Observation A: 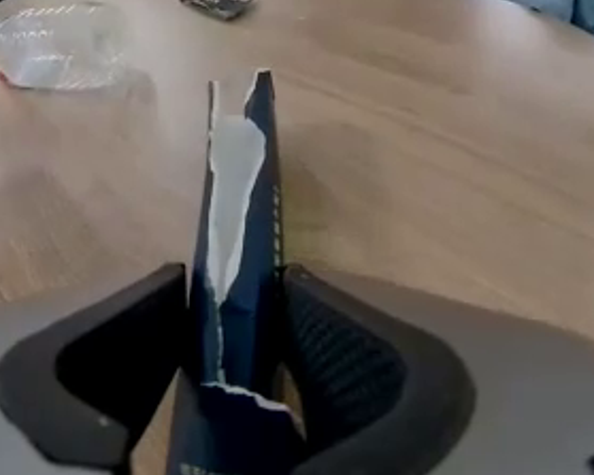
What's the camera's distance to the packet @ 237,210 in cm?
Roughly 10.5 cm.

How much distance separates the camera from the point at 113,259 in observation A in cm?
13.9 cm, roughly.

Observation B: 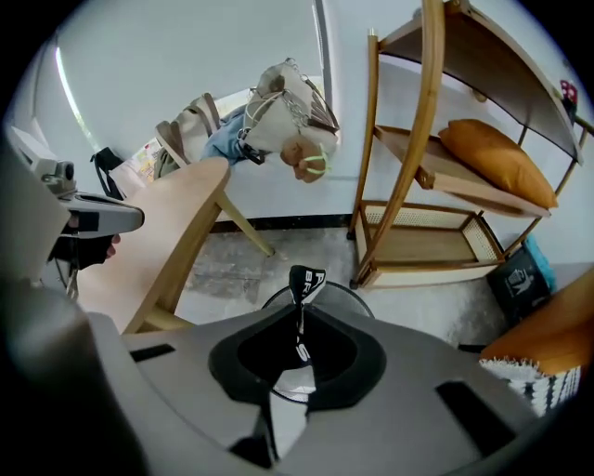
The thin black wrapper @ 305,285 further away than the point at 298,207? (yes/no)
No

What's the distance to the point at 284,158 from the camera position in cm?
Its depth is about 29.4 cm.

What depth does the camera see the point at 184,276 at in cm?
24.4 cm, roughly.

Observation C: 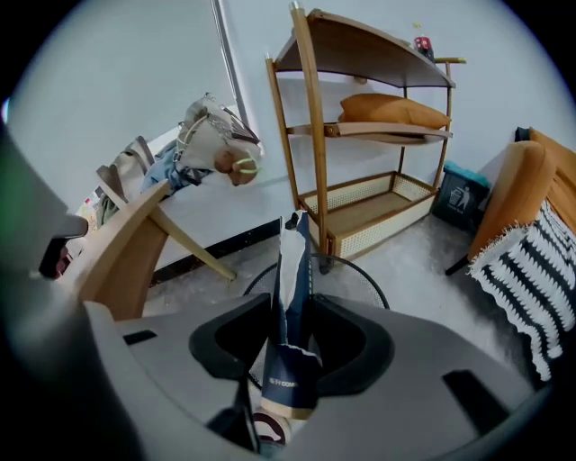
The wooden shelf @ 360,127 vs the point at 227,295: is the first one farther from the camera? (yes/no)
No

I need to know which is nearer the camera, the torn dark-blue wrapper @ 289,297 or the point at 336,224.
the torn dark-blue wrapper @ 289,297

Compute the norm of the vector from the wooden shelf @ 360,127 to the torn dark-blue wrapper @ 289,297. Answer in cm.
roughly 28.8 cm

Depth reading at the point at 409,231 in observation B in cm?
The camera is 55.9 cm from the point at 409,231 in observation B.

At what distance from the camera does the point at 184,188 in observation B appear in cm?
About 23.2 cm.

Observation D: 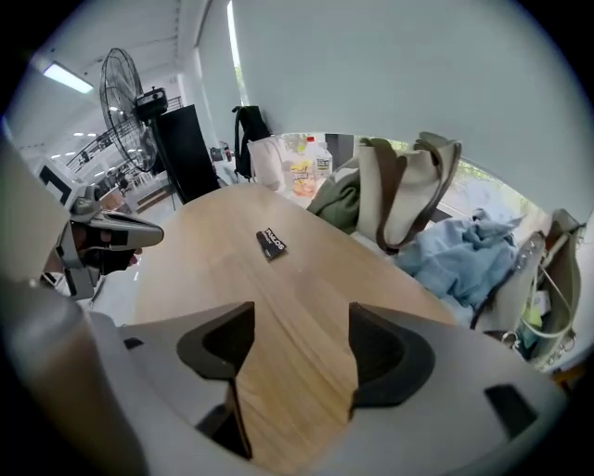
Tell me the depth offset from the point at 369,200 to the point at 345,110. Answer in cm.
About 10.3 cm.

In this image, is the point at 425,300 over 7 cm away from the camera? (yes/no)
Yes

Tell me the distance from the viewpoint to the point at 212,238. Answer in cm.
The camera is 33.2 cm from the point at 212,238.

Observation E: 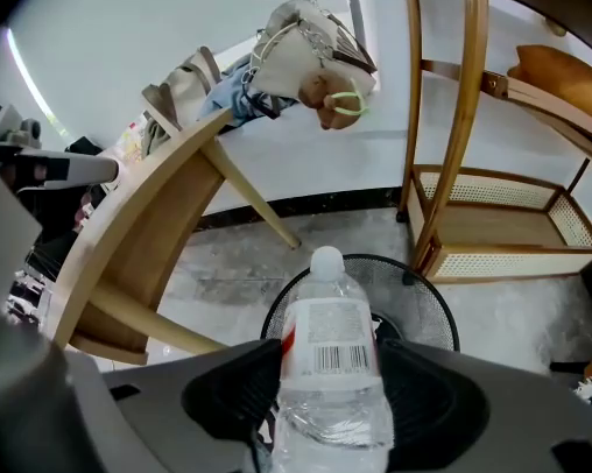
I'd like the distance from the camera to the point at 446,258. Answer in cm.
26.2 cm from the camera.

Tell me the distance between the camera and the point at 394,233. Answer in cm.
That's 51.5 cm.

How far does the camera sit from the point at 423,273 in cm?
The camera is 32.0 cm from the point at 423,273.

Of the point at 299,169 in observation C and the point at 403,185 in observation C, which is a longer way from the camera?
That would be the point at 403,185 in observation C.

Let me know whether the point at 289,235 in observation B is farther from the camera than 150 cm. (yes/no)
No

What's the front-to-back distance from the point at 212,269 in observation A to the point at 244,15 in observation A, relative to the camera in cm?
It's 12.8 cm farther away.

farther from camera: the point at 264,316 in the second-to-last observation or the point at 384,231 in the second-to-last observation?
The point at 384,231 in the second-to-last observation, it's more distant.

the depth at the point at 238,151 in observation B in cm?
The point at 238,151 in observation B sits about 38.7 cm away.

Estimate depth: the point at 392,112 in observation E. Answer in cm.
Close to 34.0 cm.

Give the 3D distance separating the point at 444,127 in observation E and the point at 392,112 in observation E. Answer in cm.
~15.0 cm

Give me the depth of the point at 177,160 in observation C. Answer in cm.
26.7 cm, roughly.

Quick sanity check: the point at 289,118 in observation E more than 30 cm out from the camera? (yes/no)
Yes

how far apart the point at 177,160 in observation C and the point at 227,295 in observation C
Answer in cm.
Straight line: 50.1 cm.

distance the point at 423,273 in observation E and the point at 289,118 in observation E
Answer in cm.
49.9 cm

